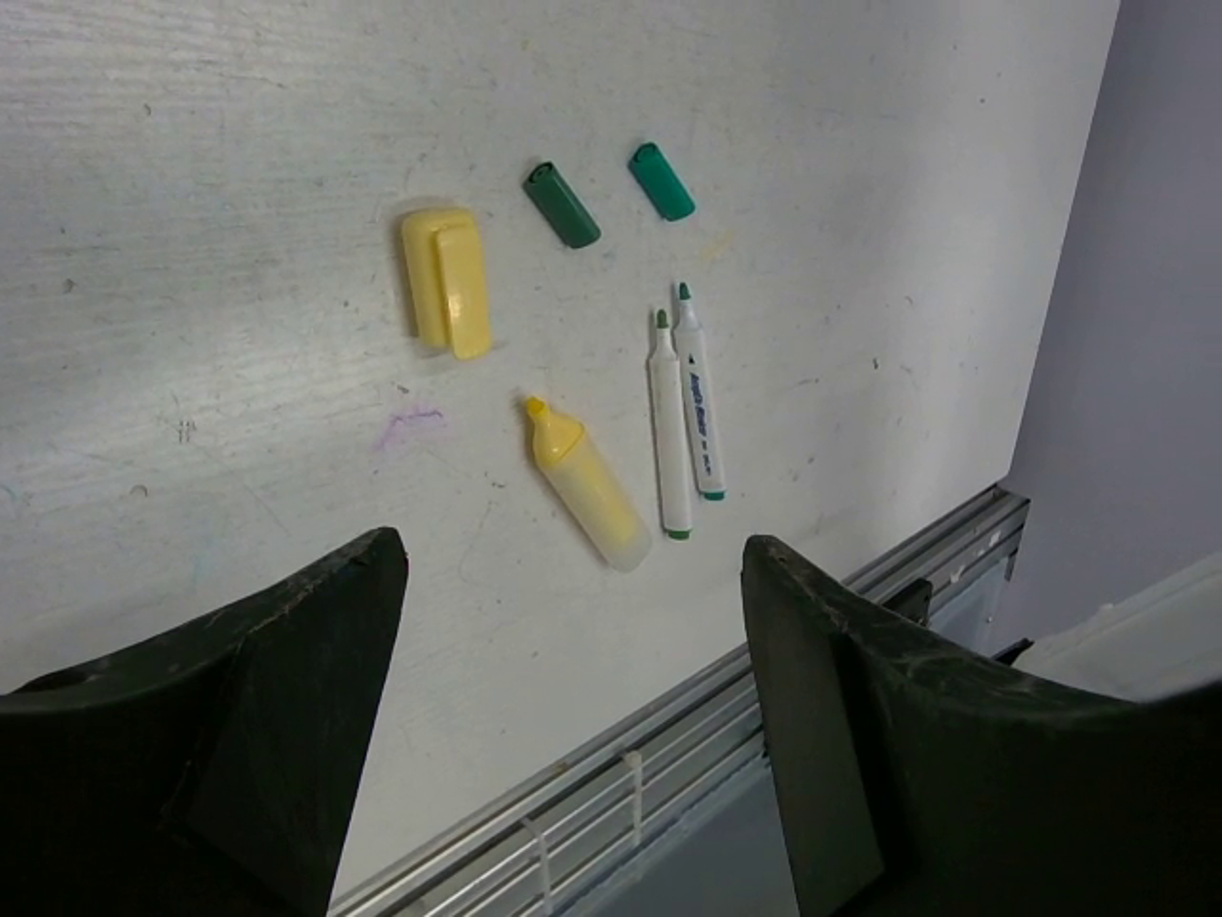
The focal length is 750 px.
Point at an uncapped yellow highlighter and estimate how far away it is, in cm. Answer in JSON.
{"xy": [583, 484], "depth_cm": 29.8}
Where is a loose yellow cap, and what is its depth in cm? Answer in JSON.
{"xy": [443, 281], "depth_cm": 22.4}
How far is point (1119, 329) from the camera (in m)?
0.620
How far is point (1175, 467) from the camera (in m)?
0.623
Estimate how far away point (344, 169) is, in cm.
21.1
